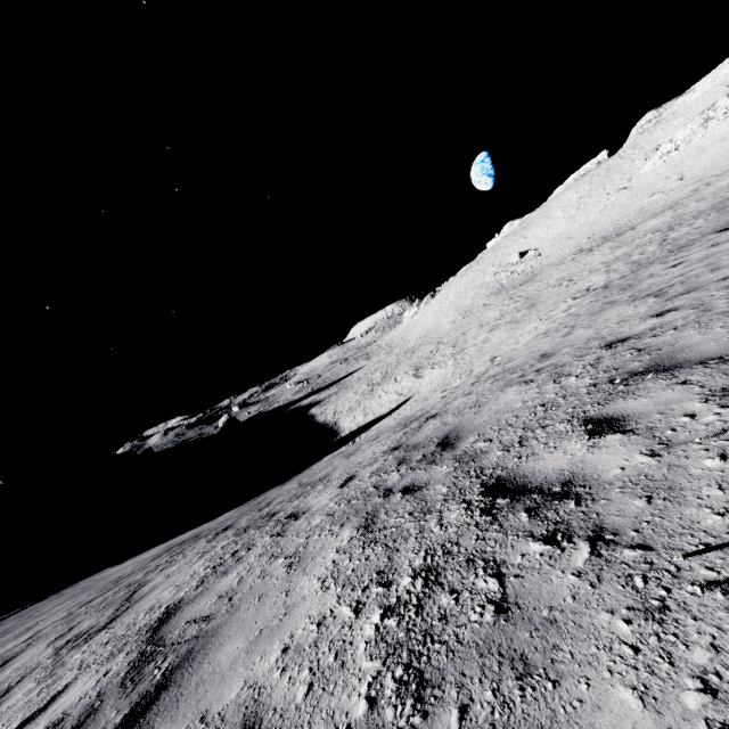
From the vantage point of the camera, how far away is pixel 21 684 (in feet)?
16.3

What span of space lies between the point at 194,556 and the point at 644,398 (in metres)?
7.95

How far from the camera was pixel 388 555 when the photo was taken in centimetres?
285

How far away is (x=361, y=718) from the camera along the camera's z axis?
161 cm

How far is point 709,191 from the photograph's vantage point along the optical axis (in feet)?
92.4

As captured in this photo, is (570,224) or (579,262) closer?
(579,262)

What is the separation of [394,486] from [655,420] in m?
2.72

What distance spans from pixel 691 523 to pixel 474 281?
225 feet

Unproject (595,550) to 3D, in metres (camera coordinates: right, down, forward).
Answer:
(1.15, 0.93, 1.82)

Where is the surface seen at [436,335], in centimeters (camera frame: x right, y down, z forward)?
(1067, -429, 5378)

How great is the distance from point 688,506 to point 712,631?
719mm

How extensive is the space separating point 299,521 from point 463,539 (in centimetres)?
325

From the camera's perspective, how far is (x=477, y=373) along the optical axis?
16.5 metres

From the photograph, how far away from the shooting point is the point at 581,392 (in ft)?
13.8

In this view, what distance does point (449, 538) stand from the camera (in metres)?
2.63

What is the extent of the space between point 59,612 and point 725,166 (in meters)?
51.3

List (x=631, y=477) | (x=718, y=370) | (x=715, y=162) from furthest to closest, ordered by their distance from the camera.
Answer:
(x=715, y=162) → (x=718, y=370) → (x=631, y=477)

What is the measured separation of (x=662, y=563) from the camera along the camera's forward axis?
1.57 metres

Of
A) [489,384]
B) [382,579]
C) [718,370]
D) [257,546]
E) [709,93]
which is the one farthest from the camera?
[709,93]

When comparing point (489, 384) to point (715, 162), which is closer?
point (489, 384)

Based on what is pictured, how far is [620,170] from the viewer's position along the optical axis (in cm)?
5209

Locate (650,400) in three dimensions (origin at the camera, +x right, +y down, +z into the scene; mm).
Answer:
(2413, 302, 3070)

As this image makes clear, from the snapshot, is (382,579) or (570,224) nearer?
(382,579)
